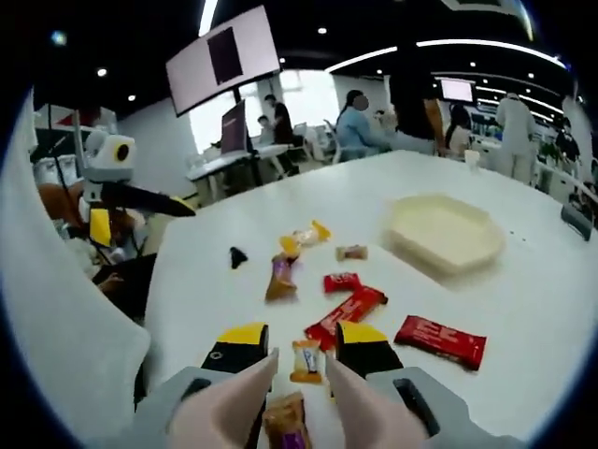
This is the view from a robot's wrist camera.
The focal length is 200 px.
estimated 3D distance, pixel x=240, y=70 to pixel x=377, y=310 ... 86 cm.
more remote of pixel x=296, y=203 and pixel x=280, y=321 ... Pixel x=296, y=203.
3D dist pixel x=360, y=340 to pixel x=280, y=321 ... 13 cm.
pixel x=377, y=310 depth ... 19 cm.
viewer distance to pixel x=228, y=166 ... 70 cm.
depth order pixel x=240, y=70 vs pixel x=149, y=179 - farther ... Pixel x=149, y=179.
